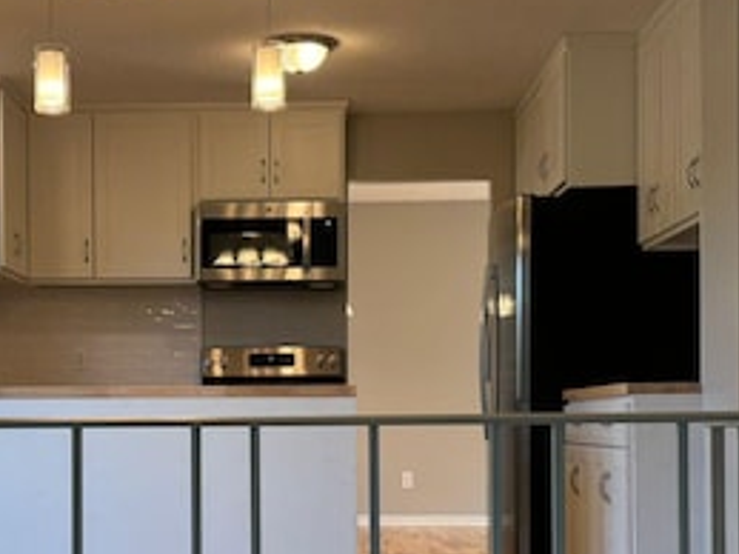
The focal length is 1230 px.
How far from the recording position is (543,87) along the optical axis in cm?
565

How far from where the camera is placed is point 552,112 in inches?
215

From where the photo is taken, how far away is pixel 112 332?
6247 mm

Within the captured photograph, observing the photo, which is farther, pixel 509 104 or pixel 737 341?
pixel 509 104

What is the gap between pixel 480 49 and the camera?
211 inches

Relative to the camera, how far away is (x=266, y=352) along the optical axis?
6127mm

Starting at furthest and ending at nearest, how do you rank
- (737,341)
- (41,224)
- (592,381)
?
1. (41,224)
2. (592,381)
3. (737,341)

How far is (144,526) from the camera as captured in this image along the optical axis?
3862 millimetres

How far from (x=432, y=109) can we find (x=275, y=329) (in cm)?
136

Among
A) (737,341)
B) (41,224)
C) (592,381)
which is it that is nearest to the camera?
(737,341)

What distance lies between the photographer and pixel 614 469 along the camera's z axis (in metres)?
4.36

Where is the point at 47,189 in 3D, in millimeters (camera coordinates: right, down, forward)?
(-1589, -426, 6022)

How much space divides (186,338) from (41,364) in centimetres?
77

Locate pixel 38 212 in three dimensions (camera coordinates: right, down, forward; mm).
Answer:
(-1627, -314, 5994)

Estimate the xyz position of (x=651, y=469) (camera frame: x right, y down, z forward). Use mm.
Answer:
(944, 652, 4173)

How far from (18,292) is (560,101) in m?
2.85

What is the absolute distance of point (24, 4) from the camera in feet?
15.1

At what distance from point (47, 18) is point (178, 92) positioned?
1.18 meters

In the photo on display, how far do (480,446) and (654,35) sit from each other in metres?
3.80

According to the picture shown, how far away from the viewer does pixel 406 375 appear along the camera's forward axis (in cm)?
852

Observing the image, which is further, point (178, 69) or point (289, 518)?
point (178, 69)

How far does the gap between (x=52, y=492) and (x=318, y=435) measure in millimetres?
875
